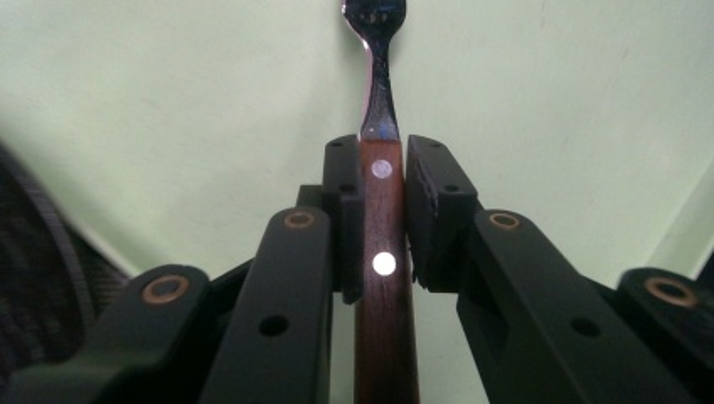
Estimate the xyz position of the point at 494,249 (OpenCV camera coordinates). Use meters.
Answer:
(0.025, 0.009, 0.068)

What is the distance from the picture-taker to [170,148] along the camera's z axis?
0.127m

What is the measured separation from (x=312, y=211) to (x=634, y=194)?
6.00 inches

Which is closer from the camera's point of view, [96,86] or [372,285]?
[372,285]

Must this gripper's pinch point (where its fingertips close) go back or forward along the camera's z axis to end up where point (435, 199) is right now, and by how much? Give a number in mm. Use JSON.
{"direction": "back", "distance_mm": 28}

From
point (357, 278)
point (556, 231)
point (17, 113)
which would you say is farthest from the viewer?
point (556, 231)

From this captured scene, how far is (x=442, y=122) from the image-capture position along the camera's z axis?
0.480 feet

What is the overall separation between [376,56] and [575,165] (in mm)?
97

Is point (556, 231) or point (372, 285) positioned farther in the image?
point (556, 231)

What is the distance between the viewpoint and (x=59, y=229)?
0.101 meters

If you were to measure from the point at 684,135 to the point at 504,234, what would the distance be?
160mm

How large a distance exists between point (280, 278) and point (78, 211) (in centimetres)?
9.5

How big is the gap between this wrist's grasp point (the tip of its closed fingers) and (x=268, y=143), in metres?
0.048

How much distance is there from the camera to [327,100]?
0.456 feet

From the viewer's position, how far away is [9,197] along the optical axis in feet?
0.336

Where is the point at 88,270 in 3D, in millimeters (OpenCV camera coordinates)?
(-79, 20, 107)

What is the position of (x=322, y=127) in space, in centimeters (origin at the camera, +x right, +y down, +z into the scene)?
(-1.3, -2.8, 13.7)

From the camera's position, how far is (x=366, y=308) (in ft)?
0.303

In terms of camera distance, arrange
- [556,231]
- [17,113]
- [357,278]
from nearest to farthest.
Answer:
[357,278]
[17,113]
[556,231]

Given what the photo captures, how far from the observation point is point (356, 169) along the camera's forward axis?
3.48 inches

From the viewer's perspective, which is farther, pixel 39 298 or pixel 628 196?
pixel 628 196

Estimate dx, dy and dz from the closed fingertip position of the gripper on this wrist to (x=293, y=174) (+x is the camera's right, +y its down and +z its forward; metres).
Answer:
(-0.028, -0.006, 0.026)

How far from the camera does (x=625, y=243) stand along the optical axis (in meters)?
0.155

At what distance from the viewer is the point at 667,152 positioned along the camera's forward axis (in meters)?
0.165

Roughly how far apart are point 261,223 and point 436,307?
0.071 metres

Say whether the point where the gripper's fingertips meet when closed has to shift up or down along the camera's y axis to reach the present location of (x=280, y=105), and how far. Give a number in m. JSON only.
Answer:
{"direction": "up", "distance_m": 0.031}

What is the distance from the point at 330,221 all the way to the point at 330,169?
16 millimetres
